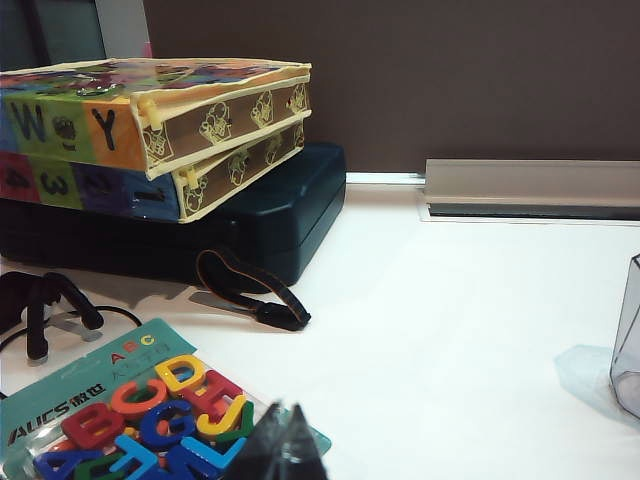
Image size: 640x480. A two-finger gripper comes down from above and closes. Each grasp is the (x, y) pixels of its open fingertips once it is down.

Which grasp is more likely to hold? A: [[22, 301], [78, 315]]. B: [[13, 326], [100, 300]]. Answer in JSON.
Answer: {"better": "B", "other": "slips"}

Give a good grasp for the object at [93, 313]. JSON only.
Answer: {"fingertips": [[12, 325], [96, 298]]}

